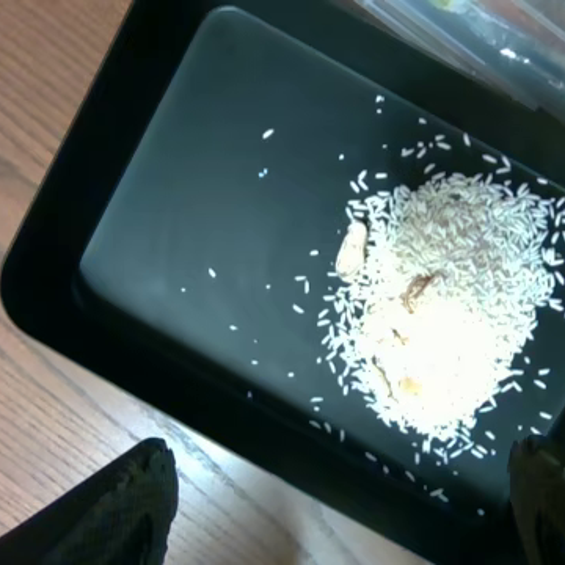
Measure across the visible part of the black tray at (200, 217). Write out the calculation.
Actual span: about 18.7 cm
Opposite edges: (254, 460), (464, 79)
Span in the image = sqrt((464 - 254)^2 + (460 - 79)^2) = 435 px
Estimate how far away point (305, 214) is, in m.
0.250
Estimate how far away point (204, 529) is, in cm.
26.6
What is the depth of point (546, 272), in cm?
24.6
